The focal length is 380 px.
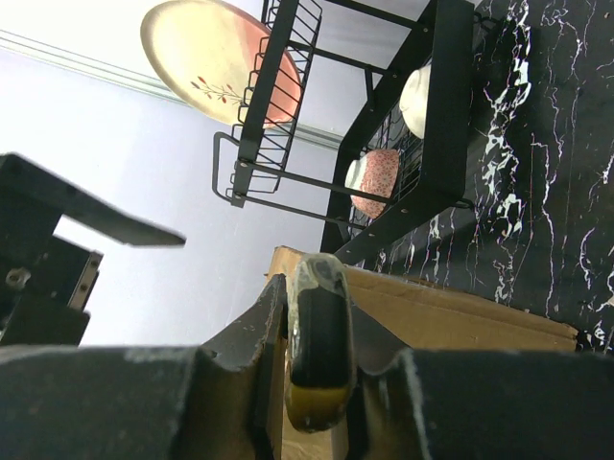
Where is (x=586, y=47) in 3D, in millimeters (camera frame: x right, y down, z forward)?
(216, -147, 291)

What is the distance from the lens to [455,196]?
14.89 inches

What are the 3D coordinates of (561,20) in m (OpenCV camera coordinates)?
(0.222, -0.189, 0.328)

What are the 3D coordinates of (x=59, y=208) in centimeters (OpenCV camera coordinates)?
(-17.0, -1.7, 25.2)

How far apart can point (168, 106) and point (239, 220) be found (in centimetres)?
32.6

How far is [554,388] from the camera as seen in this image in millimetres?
32

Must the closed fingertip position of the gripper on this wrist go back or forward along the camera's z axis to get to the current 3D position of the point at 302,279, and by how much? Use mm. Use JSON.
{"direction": "back", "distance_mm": 71}

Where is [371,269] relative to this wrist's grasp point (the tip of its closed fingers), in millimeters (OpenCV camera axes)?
(106, 42, 493)

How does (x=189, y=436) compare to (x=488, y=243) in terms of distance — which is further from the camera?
(x=488, y=243)

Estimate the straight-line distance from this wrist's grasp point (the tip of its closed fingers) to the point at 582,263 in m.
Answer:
0.204

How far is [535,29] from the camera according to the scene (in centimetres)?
36.3

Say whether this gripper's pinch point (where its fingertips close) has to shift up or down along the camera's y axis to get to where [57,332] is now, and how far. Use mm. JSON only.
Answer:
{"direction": "down", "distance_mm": 49}

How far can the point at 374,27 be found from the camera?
0.584 meters

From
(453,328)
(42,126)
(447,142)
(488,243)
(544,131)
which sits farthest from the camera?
(42,126)

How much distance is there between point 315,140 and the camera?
0.939m

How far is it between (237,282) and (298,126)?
40.7cm

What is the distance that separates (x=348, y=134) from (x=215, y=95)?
1.095ft

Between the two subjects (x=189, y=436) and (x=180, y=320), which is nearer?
(x=189, y=436)

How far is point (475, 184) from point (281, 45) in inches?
9.79

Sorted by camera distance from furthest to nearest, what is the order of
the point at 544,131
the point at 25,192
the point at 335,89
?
the point at 335,89 → the point at 544,131 → the point at 25,192

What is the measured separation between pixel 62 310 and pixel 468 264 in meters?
0.349

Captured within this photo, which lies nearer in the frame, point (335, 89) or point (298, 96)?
point (298, 96)

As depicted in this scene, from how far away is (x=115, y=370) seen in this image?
1.30 inches

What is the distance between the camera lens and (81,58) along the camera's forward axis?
0.840 meters

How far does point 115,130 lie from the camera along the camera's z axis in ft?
2.822

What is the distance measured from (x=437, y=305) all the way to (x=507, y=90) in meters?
0.284

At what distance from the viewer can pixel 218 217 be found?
0.871 meters
